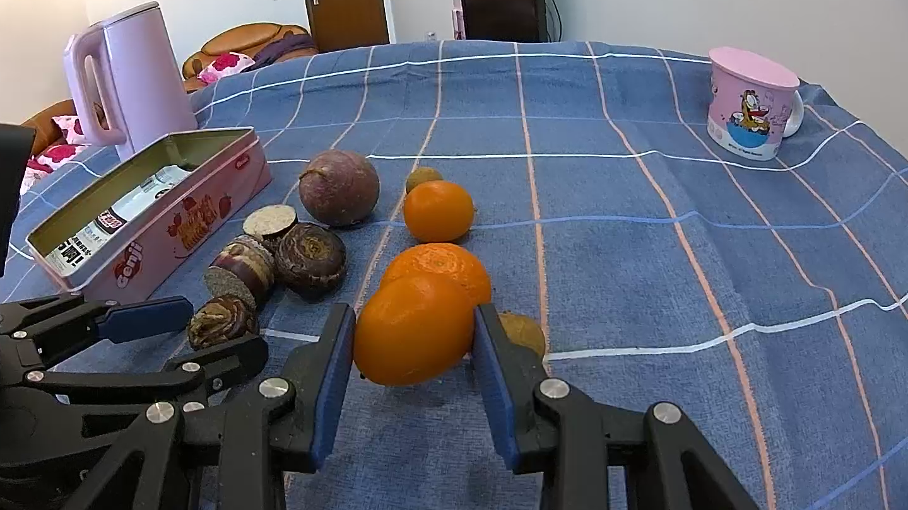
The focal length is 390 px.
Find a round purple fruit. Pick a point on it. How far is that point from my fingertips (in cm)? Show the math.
Where the fingertips would meet: pixel (412, 320), depth ~ 12.9 cm
Round purple fruit: pixel (339, 188), depth ~ 22.0 cm
Ahead = object depth - fingertip depth = 22.0 - 12.9 = 9.1 cm
Right of the fingertips ~ -4.1 cm
Down from the fingertips ~ -5.1 cm
Straight-line distance = sqrt(ahead**2 + right**2 + down**2) = sqrt(9.1**2 + (-4.1)**2 + (-5.1)**2) = 11.2 cm
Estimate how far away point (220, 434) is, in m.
0.062
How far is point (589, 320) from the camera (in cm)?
15.3
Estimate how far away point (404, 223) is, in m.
0.237
